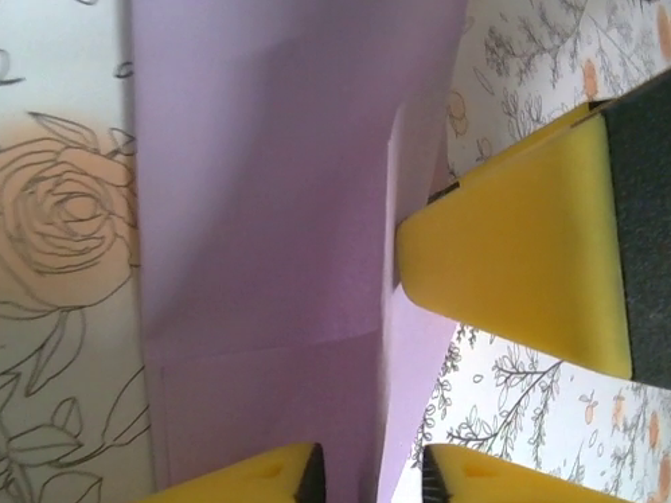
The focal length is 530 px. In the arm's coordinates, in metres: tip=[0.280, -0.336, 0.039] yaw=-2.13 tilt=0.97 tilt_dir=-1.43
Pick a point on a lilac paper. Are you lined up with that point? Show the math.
Lilac paper: at (283, 65)
Where the gripper would land, going straight down: (296, 450)
Error right in the picture ≈ -0.007 m
Error up in the picture ≈ 0.079 m
Picture right, in the arm's axes = (cos(yaw), sin(yaw)) = (cos(-2.13), sin(-2.13)) = (-0.531, -0.848)
Picture up, in the arm's axes = (-sin(yaw), cos(yaw)) = (0.848, -0.531)
Move = error right × picture right + error up × picture up = -0.007 × (-0.531, -0.848) + 0.079 × (0.848, -0.531) = (0.071, -0.036) m
Target = tip + move = (0.280, -0.336) + (0.071, -0.036) = (0.351, -0.372) m
Distance to move = √(0.071² + (-0.036)²) = 0.080 m
Lined up (within 0.02 m)? 0.080 ≥ 0.02, so no
